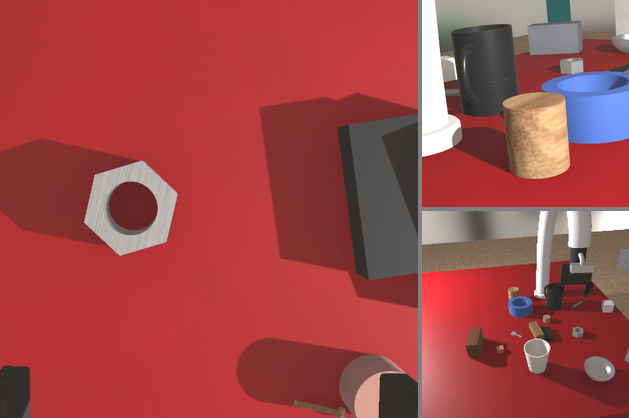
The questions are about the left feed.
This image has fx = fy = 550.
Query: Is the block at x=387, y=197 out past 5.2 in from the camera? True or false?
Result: true
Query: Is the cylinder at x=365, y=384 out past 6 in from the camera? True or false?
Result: true
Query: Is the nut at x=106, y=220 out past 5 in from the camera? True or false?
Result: true
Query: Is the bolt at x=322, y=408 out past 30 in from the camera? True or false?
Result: false
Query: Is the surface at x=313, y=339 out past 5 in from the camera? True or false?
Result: true
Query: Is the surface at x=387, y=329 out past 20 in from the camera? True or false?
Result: false
